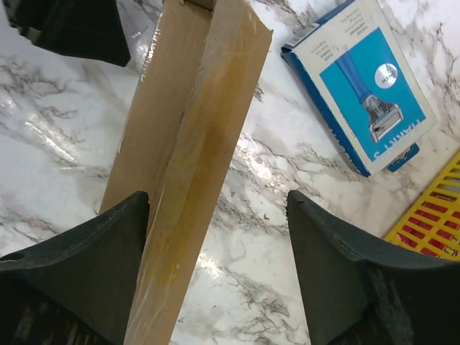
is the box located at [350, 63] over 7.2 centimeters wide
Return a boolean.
True

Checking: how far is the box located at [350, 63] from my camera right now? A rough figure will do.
36 centimeters

